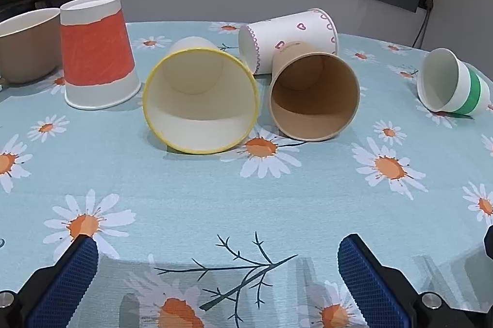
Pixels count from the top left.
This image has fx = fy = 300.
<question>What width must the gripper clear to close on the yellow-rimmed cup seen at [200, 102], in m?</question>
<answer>I'd say 0.079 meters.</answer>
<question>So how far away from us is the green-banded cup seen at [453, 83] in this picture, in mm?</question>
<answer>Its depth is about 257 millimeters.</answer>
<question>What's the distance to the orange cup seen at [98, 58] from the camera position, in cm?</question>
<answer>22.7 centimeters from the camera.</answer>
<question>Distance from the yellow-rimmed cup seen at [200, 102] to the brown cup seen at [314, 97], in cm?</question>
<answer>Around 11.8 centimeters, point to point.</answer>
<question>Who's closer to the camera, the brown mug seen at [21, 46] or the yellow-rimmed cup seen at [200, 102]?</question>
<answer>Should be the yellow-rimmed cup.</answer>
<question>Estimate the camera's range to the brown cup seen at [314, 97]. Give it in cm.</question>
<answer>Looks like 26.2 centimeters.</answer>
